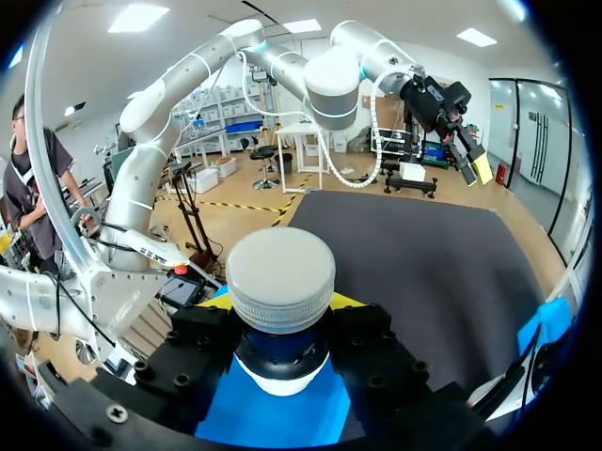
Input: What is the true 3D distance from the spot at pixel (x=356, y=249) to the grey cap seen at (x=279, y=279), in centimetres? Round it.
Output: 33 cm
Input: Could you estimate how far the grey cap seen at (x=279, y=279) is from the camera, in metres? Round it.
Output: 0.06 m
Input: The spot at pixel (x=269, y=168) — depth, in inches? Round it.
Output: 114 in
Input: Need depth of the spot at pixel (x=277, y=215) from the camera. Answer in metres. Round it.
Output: 1.90 m
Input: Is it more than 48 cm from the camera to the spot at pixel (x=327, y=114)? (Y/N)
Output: N
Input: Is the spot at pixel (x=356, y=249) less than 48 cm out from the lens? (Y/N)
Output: Y
